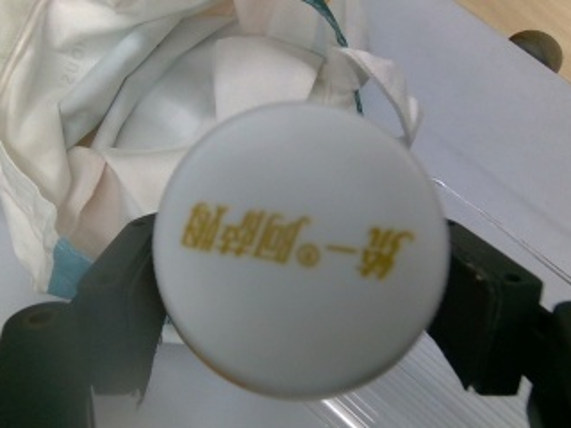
gripper aperture needed for the white cap located at (302, 230) in inches? Answer in JSON. Answer: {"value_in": 2.1}
The bag located at (107, 79) or the white cap located at (302, 230): which one is farther away from the camera? Answer in JSON. Answer: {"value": "bag"}
